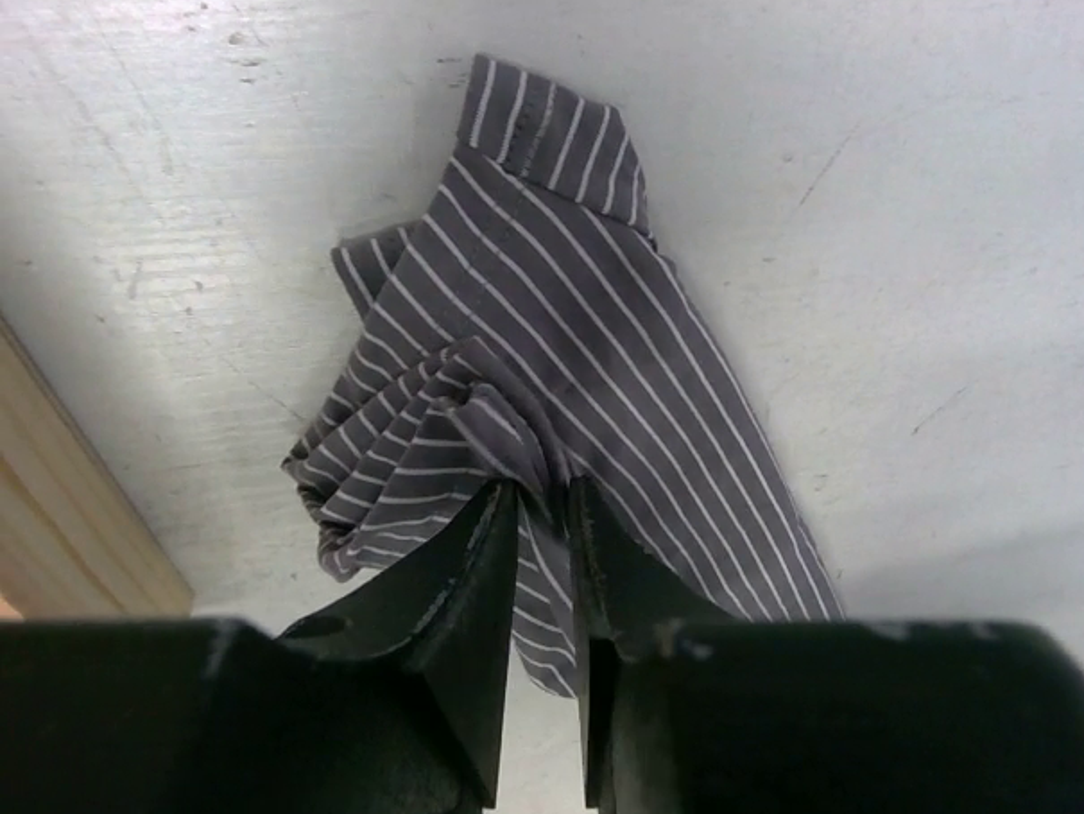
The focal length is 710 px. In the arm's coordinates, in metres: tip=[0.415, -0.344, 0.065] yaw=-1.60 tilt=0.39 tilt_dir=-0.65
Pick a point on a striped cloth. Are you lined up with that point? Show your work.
Striped cloth: pixel (534, 350)
Where the gripper would land: (520, 399)
Gap right in the image ≈ 0.005 m
Gap up in the image ≈ 0.011 m
Image right, in the arm's axes = (cos(yaw), sin(yaw)) = (cos(-1.60), sin(-1.60)) = (-0.029, -1.000)
Image up, in the arm's axes = (-sin(yaw), cos(yaw)) = (1.000, -0.029)
Move = gap right * image right + gap up * image up = 0.005 * (-0.029, -1.000) + 0.011 * (1.000, -0.029) = (0.011, -0.005) m
Target = tip + move = (0.415, -0.344) + (0.011, -0.005) = (0.426, -0.349) m
Length of the move = sqrt(0.011^2 + (-0.005)^2) = 0.012 m
Lined up (within 0.02 m)? 0.012 < 0.02, so yes
